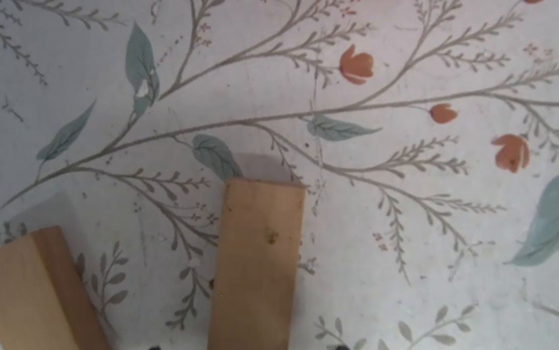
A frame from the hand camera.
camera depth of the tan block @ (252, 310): 10.4 cm
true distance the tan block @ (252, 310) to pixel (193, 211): 3.7 cm
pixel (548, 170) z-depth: 11.8 cm
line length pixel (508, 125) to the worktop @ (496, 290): 5.0 cm
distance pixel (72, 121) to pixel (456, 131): 13.1 cm
